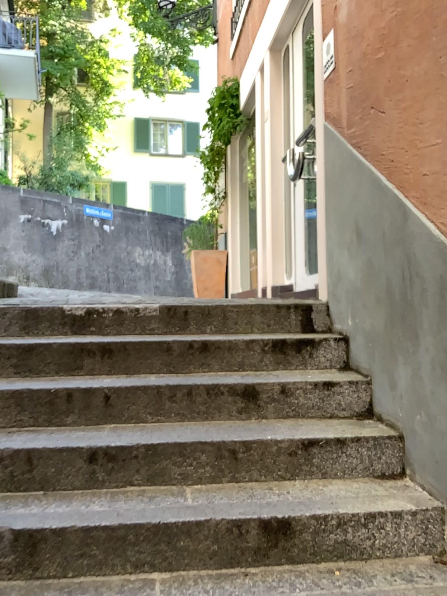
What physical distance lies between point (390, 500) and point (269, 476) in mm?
428

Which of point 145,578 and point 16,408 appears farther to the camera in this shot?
point 16,408

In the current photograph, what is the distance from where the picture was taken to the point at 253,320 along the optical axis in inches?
118

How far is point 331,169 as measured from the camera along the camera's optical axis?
3047 millimetres

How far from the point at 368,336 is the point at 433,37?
3.98ft

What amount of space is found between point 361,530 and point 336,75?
2.16 meters

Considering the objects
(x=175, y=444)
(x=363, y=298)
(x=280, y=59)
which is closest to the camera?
(x=175, y=444)

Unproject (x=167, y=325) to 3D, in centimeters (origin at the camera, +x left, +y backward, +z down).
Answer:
(28, -294, 14)

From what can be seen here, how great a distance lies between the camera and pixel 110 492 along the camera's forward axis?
1.99 meters

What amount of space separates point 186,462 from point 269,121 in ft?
10.8

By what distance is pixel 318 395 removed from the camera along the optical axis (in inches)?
98.3

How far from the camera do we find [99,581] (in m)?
1.72

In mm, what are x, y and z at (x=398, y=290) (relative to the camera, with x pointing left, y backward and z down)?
(-670, -2213, -28)

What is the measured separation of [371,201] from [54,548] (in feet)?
5.84

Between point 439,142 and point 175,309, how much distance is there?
5.27 ft

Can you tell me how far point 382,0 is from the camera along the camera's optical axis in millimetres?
2329

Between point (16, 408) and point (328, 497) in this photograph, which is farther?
point (16, 408)

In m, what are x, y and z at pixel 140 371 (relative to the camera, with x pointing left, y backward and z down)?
(0.37, -2.59, 0.33)

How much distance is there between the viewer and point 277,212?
4.57 meters

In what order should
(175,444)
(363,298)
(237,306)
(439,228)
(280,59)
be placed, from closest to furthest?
(439,228) → (175,444) → (363,298) → (237,306) → (280,59)

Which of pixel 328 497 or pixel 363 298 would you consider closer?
pixel 328 497

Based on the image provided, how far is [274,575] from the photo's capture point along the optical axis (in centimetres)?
174

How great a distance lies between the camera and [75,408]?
2.38 metres
